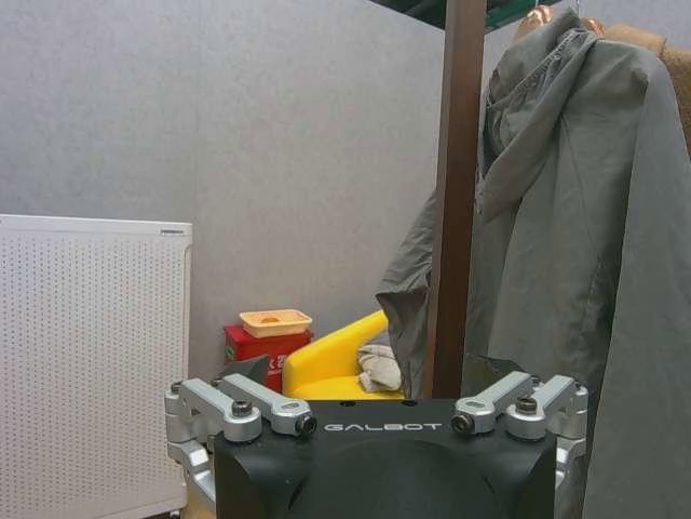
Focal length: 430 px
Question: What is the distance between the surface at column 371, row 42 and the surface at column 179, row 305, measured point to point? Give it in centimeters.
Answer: 161.8 centimeters

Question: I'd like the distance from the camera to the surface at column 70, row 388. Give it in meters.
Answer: 1.220 meters

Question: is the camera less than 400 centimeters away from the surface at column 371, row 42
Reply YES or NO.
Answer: YES

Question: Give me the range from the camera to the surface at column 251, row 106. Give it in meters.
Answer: 1.864 meters

